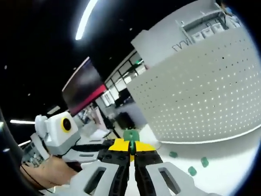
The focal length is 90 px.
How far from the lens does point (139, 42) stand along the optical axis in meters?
2.459

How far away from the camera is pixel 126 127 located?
105.43 inches

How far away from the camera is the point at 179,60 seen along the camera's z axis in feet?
0.662

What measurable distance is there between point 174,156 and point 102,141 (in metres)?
0.333

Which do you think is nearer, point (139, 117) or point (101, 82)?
point (101, 82)

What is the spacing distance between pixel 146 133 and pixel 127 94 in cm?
252.7

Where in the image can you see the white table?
[228,163]

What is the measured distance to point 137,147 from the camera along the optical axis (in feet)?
0.297

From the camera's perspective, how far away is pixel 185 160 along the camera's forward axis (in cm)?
23.6

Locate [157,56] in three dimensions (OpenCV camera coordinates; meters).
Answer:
(0.784, -1.428, 2.406)

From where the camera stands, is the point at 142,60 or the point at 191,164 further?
the point at 142,60

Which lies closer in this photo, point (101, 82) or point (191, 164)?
point (191, 164)

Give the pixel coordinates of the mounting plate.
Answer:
[200, 102]

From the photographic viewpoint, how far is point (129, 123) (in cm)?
266.0

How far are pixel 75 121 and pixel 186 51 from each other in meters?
5.704

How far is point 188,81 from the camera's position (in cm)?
21.3

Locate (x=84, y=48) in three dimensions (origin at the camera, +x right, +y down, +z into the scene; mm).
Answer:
(-1404, -1548, 1930)

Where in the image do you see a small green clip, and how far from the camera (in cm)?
(130, 134), 12.4 cm

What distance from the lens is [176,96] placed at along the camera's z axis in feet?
0.869

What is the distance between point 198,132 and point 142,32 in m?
3.142
